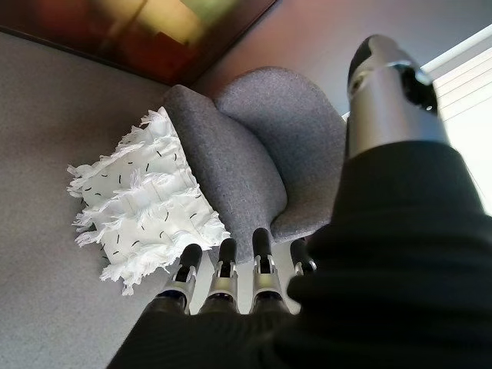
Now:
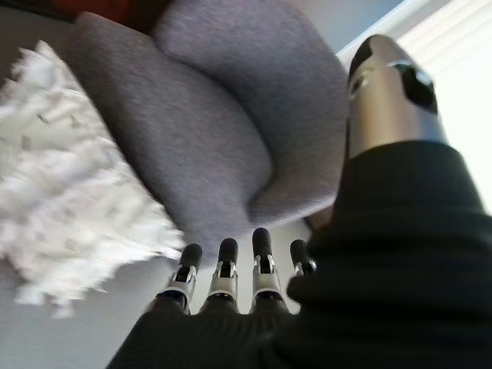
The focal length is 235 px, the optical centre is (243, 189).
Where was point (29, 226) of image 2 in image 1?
[137, 220]
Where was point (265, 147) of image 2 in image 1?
[282, 181]
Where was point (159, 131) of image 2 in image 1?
[219, 166]
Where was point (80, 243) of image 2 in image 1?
[168, 234]
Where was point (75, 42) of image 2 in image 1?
[170, 103]
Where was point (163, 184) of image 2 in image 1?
[219, 201]
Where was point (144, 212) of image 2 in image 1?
[211, 217]
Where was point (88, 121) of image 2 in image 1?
[182, 157]
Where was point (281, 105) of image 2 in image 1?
[297, 151]
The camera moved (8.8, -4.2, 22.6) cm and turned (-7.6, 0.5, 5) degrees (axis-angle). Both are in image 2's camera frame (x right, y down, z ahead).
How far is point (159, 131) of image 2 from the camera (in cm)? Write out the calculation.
Same point in image 1: (219, 166)
Lens distortion: small
With the camera's turn undone = (219, 166) rotated by (7.6, -0.5, -5) degrees = (213, 136)
Disparity in x = 213 − 159 = 54 px
Pixels from centre = 213 − 243 = -30 px
Depth = (focal length × move right − pixels from centre × move ahead) ÷ disparity = (235 × 8.8 − (-30) × 22.6) ÷ 54 = (2068 − (-678)) ÷ 54 = 2746 ÷ 54 = 50.9 cm
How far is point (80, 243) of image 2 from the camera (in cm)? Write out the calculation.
Same point in image 1: (168, 234)
Lens distortion: small
With the camera's turn undone = (168, 234) rotated by (7.6, -0.5, -5) degrees = (170, 209)
Disparity in x = 170 − 80 = 90 px
Pixels from centre = 170 − 243 = -73 px
Depth = (focal length × move right − pixels from centre × move ahead) ÷ disparity = (235 × 8.8 − (-73) × 22.6) ÷ 90 = (2068 − (-1649.8)) ÷ 90 = 3717.8 ÷ 90 = 41.3 cm
